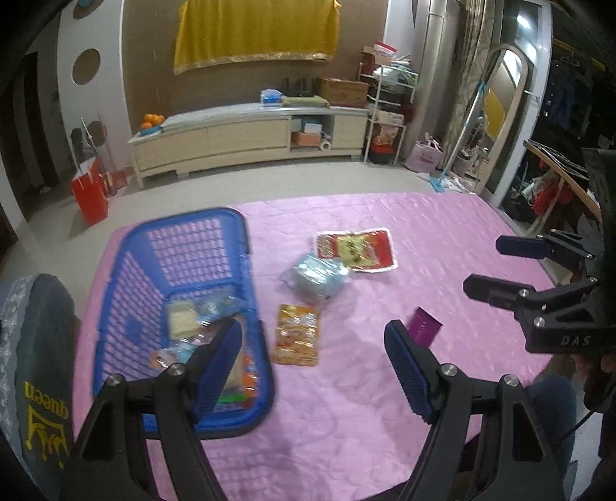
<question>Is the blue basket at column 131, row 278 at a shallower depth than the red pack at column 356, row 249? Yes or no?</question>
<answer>Yes</answer>
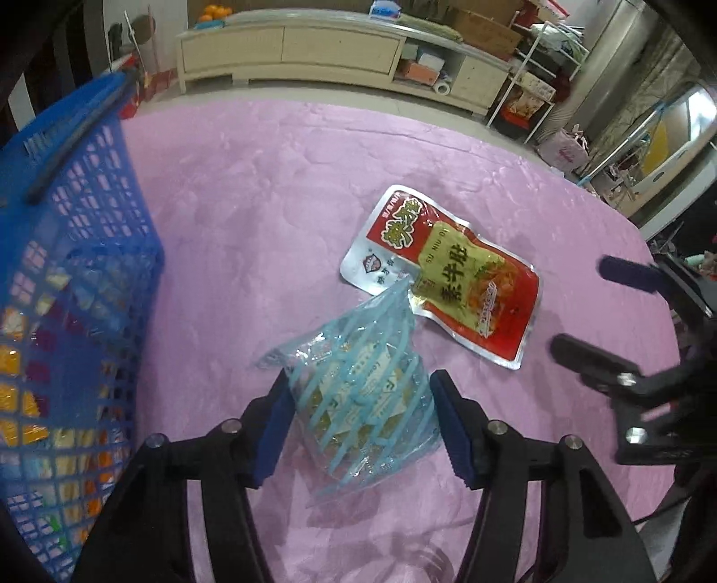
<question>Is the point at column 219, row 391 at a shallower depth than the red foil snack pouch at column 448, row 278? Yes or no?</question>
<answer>Yes</answer>
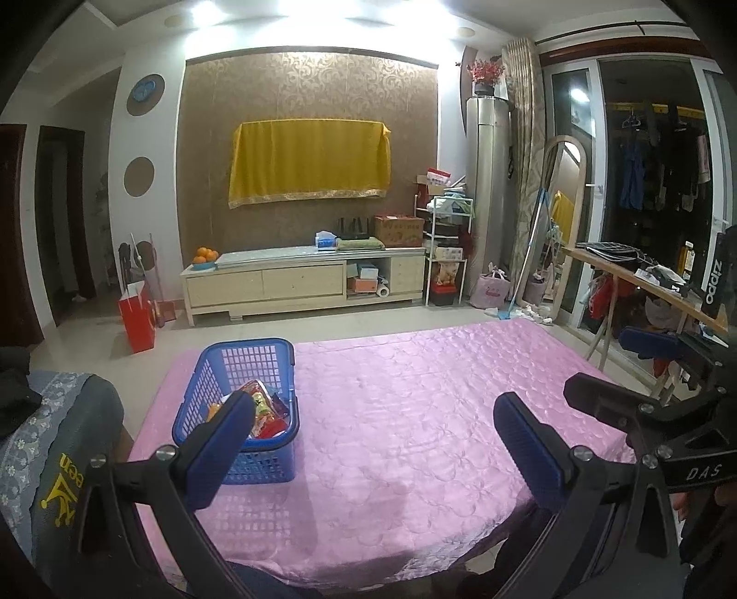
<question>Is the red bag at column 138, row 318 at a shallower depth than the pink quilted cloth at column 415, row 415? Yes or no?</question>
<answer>No</answer>
